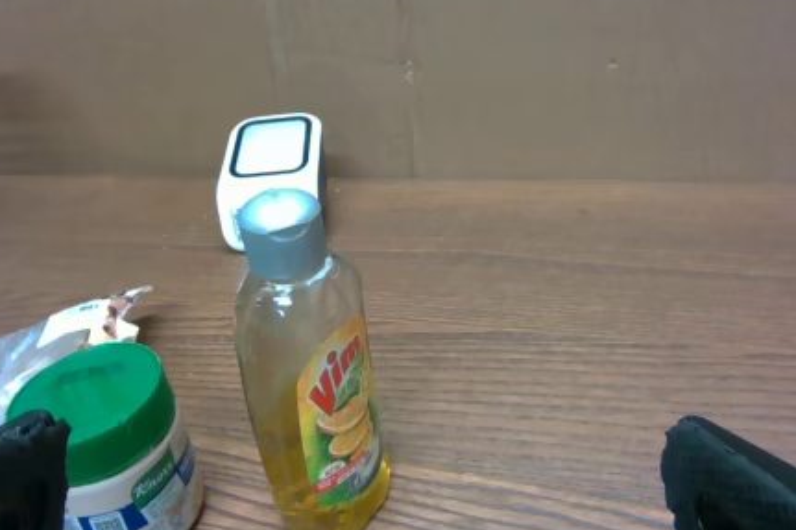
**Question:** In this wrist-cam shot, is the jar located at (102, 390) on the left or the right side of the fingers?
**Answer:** left

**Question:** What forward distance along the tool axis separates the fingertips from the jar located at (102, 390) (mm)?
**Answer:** about 134 mm

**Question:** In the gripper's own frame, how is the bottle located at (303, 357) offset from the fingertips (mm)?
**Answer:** 29 mm to the left, then 69 mm down, then 113 mm forward

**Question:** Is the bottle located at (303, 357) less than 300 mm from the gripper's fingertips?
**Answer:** yes

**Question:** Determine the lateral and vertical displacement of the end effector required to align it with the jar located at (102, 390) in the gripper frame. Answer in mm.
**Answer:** 121 mm to the left, then 103 mm down

